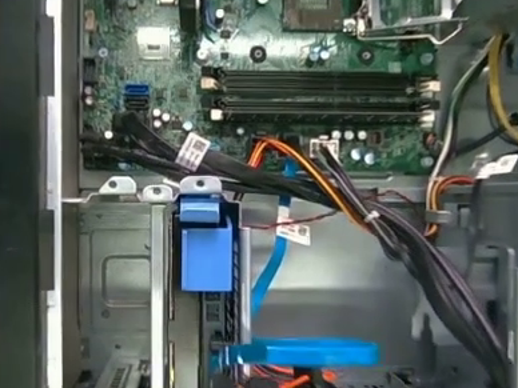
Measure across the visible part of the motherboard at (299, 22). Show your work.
True span ≈ 22.2 cm
Edges: (84, 21), (416, 24)
Span in pixels = √((416 − 84)² + (24 − 21)²) = 332 px
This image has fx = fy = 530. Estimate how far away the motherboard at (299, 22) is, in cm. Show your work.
Distance = focal length × true span / span in pixels = 530 × 22.2 / 332 = 35.4 cm
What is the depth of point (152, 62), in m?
0.359
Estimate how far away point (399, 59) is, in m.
0.367
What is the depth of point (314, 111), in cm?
34.5
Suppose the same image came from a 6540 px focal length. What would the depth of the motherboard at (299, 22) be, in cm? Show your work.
Distance = focal length × true span / span in pixels = 6540 × 22.2 / 332 = 437.3 cm
